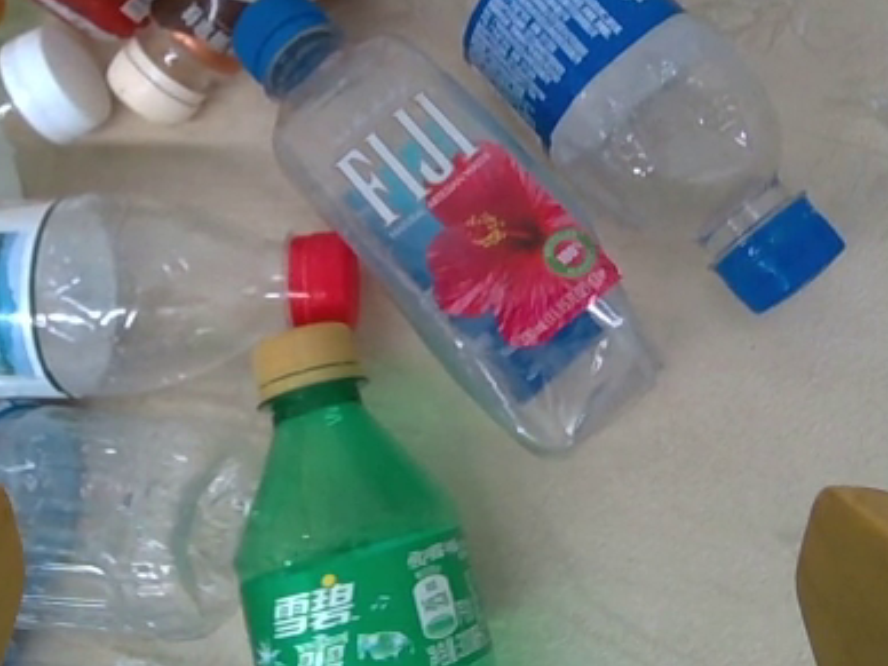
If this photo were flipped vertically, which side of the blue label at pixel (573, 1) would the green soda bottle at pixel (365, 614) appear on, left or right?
Left

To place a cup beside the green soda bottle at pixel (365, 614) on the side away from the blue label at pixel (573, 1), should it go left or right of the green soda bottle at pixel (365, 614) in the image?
Left

